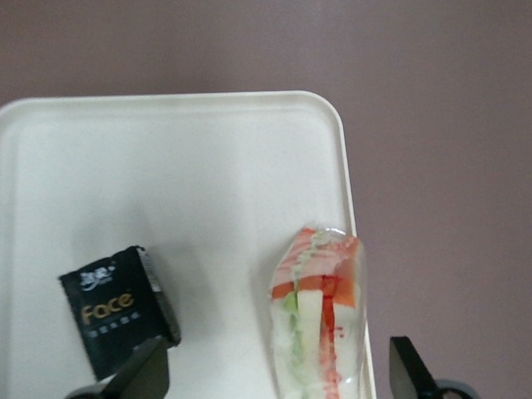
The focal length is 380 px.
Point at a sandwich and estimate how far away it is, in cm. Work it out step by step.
Location: (317, 333)
Opposite edges: (271, 334), (362, 334)
Apparent size = 362 - 271 = 91 px
Real size ≈ 5.4 cm
Depth = focal length · real size / apparent size = 380 · 5.4 / 91 = 22.5 cm
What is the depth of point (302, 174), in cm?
30.9
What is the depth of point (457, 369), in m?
0.299
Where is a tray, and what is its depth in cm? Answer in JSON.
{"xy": [184, 191], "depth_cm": 29.3}
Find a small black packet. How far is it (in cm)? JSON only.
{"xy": [120, 309], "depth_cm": 24.4}
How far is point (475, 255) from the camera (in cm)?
32.0
